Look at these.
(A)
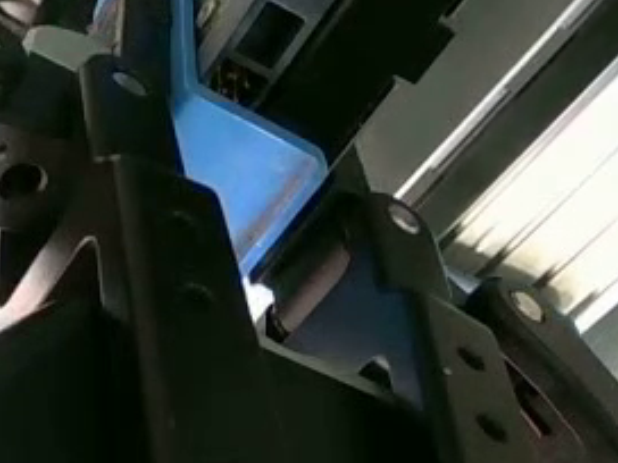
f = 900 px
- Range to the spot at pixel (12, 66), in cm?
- around 10.3 cm
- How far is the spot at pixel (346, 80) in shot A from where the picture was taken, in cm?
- around 13.3 cm
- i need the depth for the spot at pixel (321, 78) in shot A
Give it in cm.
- around 13.2 cm
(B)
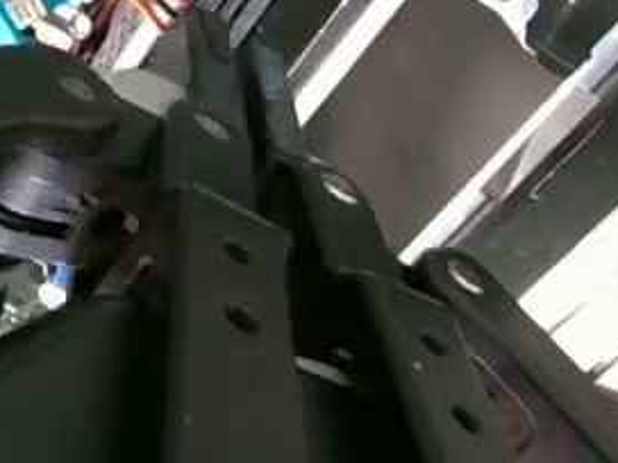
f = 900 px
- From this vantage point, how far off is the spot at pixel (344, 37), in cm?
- around 19.9 cm
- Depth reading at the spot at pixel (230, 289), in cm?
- around 8.7 cm
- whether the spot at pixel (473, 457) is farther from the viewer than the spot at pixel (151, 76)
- no
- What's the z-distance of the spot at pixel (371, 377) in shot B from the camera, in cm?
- around 9.6 cm
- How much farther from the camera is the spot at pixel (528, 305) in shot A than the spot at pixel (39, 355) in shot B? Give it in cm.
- 5.2 cm
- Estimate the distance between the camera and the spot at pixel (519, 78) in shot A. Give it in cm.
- around 36.5 cm
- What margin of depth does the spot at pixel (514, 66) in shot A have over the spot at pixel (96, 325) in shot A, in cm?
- around 28.1 cm
